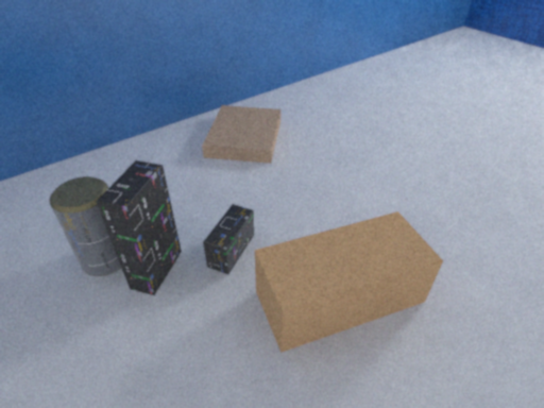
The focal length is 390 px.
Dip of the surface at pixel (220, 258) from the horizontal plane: 90°
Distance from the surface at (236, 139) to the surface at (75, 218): 34.9 cm
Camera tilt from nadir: 49°
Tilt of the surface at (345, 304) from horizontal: 90°
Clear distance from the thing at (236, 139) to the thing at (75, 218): 23.5 cm
